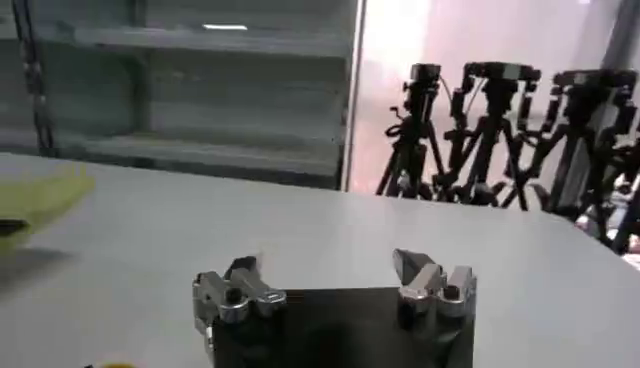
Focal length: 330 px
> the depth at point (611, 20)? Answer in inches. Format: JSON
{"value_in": 53.2}
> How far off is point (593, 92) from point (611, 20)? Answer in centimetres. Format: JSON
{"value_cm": 59.5}
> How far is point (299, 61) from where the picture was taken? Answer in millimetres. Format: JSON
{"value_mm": 1330}
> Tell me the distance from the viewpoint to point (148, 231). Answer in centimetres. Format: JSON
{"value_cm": 43.1}
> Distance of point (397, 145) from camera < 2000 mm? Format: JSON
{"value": true}
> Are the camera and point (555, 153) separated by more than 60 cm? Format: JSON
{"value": true}
